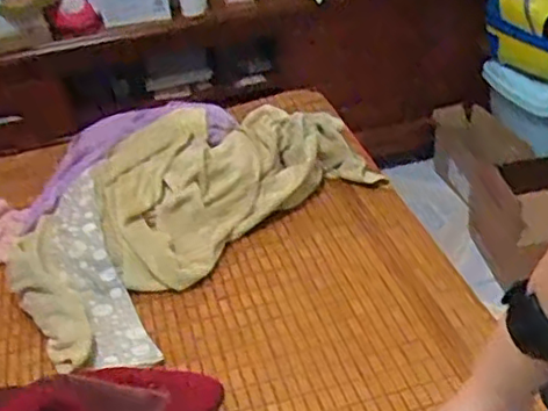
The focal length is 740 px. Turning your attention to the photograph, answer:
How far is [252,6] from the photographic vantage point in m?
1.797

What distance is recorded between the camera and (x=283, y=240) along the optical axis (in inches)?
41.36

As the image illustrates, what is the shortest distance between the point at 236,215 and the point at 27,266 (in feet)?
0.969

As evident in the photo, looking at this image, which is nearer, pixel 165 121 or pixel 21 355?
pixel 21 355

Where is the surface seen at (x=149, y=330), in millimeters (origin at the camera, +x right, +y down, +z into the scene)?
(-155, 155, 924)

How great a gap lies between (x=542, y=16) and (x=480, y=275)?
0.606 metres

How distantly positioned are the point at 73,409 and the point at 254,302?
0.962 ft

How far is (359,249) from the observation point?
103.1cm

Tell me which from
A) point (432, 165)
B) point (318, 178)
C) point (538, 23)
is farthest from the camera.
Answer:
point (432, 165)

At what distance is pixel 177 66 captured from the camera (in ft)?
6.184

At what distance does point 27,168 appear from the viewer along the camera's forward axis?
1309mm

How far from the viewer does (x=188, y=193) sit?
109.4cm

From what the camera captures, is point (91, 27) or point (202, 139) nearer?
point (202, 139)

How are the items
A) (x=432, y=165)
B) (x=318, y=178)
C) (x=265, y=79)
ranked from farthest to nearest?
(x=432, y=165) > (x=265, y=79) > (x=318, y=178)

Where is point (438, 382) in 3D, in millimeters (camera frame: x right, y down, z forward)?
(177, 190, 796)

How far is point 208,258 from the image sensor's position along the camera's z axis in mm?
1030

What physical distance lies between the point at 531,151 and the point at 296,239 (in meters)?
0.912

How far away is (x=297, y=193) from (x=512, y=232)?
0.782 meters

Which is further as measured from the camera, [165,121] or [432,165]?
[432,165]

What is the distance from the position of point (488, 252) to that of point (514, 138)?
284 mm

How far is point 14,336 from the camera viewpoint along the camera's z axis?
3.137 ft

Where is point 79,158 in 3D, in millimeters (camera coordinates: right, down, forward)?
(-324, -78, 1240)

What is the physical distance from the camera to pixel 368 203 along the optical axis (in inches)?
43.88
